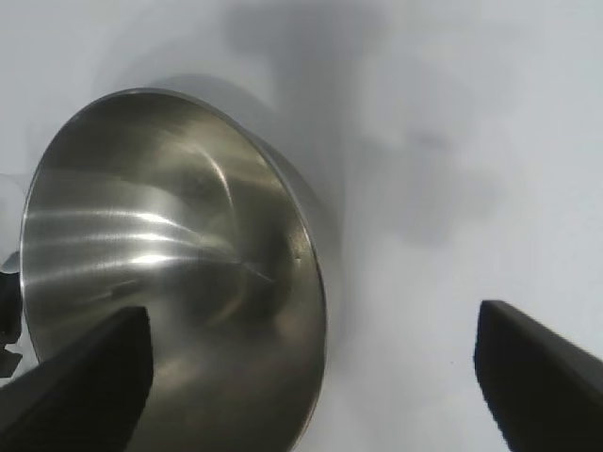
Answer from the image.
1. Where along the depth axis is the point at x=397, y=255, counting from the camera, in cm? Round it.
27 centimetres.
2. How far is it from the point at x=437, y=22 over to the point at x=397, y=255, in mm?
126 millimetres.
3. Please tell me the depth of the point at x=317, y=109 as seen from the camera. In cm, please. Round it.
28 centimetres.
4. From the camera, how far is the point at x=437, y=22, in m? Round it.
0.26 metres.
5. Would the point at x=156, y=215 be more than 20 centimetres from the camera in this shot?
Yep.
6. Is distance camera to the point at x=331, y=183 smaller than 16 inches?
Yep.
